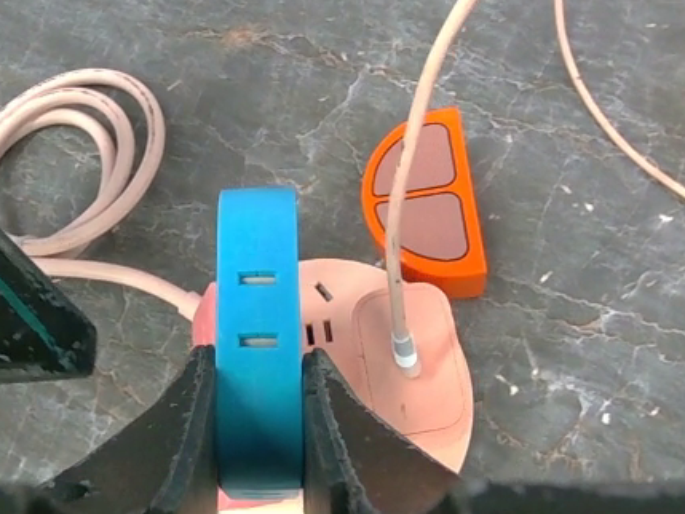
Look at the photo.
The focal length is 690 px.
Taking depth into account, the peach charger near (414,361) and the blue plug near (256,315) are 7.2 cm apart.
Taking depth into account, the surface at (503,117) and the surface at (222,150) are 11.7 cm apart.
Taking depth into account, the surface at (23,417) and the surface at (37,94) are 14.9 cm apart.
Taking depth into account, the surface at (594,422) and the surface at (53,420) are 20.7 cm apart.
